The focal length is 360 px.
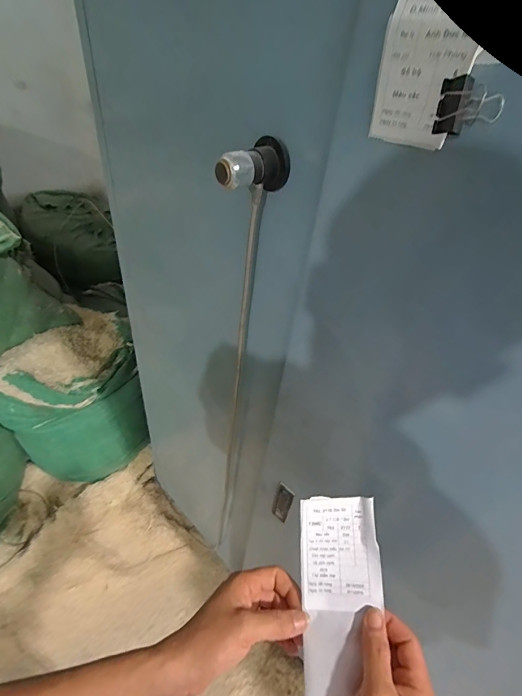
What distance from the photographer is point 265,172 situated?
391mm

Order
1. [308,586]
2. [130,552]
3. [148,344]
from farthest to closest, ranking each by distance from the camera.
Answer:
[130,552], [148,344], [308,586]

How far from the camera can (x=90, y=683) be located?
308 millimetres

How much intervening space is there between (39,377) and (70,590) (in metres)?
0.749

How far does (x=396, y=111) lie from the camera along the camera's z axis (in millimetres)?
275

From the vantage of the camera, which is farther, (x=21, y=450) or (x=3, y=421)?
(x=21, y=450)

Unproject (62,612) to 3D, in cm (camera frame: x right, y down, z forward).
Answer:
(-66.9, 89.5, 123.3)

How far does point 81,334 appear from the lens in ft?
4.757

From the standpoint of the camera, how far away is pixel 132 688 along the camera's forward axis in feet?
1.011

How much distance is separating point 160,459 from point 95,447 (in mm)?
252

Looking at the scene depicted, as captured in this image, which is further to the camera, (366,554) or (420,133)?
(366,554)

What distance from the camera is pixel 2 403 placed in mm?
1216

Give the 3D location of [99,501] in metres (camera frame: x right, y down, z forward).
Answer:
(-0.640, 0.607, 1.443)

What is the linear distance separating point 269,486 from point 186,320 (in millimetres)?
683

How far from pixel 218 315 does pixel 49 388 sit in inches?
24.32

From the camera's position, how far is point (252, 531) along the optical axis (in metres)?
0.853

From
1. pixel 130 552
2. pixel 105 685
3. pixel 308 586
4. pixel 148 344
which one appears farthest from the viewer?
pixel 130 552

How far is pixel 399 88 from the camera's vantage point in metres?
0.267

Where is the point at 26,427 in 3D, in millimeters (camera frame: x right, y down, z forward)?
(-814, 275, 1265)

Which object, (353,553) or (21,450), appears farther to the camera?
(21,450)

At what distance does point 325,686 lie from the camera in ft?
1.070

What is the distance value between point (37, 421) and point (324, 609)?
1.212 meters

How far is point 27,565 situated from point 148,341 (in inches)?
35.59
